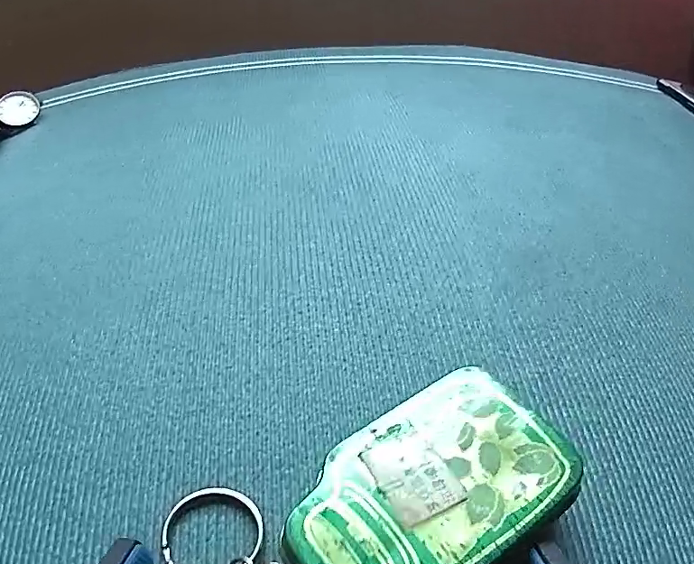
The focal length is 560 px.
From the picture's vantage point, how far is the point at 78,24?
49.0cm

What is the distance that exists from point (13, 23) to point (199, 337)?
0.530m

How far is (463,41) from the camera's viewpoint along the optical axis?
0.560 meters

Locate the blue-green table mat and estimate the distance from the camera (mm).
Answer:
(241, 281), 186 mm

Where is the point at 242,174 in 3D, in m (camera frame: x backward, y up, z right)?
(-0.241, 0.049, -0.046)

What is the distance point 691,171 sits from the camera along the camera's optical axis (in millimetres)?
282

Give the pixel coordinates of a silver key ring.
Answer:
(214, 535)

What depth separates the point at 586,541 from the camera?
117 millimetres

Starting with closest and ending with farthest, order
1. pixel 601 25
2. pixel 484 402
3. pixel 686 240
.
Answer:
pixel 484 402 < pixel 686 240 < pixel 601 25

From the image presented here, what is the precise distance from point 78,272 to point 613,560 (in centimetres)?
19.9

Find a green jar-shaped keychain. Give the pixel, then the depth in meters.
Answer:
(435, 497), 0.105 meters

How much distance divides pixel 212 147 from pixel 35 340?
0.440ft

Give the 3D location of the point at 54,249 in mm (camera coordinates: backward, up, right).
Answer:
(-205, 18, -118)

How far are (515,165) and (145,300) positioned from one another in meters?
0.179

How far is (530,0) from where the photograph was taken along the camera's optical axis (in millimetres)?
535

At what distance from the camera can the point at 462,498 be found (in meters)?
0.105

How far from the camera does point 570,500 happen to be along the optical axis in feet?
0.356

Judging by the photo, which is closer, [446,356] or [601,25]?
[446,356]

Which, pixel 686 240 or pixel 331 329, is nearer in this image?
pixel 331 329

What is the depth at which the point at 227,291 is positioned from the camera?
18.3 centimetres
